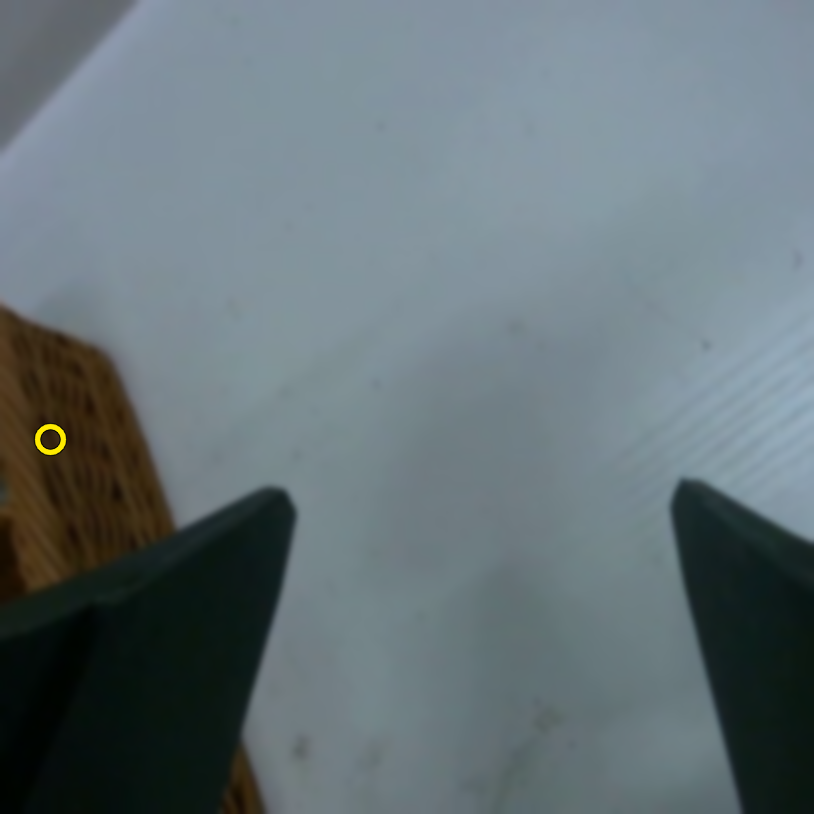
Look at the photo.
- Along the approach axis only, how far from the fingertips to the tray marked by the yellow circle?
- around 81 millimeters
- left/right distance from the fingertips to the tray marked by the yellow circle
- left by 175 millimeters
